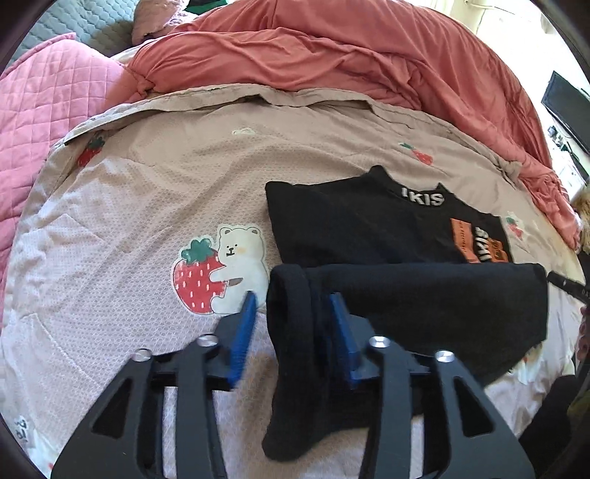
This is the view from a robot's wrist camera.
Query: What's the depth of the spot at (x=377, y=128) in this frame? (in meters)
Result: 0.393 meters
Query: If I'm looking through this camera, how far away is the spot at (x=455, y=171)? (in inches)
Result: 14.3 inches
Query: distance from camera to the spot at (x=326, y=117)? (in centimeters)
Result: 37.6 centimeters
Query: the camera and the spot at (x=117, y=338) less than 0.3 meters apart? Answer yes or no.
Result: yes
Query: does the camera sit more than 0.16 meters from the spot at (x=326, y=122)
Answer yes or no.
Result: yes
